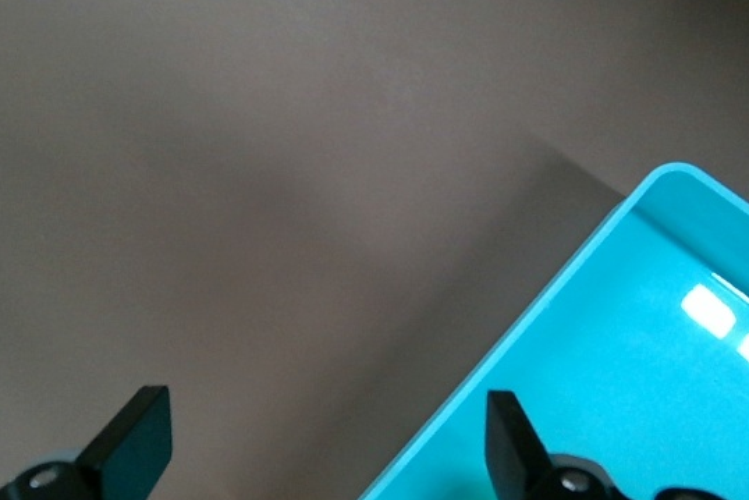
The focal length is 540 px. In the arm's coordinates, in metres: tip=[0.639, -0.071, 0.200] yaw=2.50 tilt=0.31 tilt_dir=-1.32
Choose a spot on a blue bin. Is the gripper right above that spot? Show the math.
Blue bin: pixel (657, 364)
Where the gripper would land: (424, 315)
Gap right in the image ≈ 0.144 m
Gap up in the image ≈ -0.029 m
Image right, in the arm's axes = (cos(yaw), sin(yaw)) = (cos(2.50), sin(2.50)) = (-0.801, 0.598)
Image up, in the arm's axes = (-sin(yaw), cos(yaw)) = (-0.598, -0.801)
Move = gap right · image right + gap up · image up = 0.144 · (-0.801, 0.598) + (-0.029) · (-0.598, -0.801) = (-0.098, 0.109) m
Target = tip + move = (0.639, -0.071) + (-0.098, 0.109) = (0.541, 0.038) m
Length of the move = √((-0.098)² + 0.109²) = 0.147 m
Lined up (within 0.02 m)? 0.147 ≥ 0.02, so no
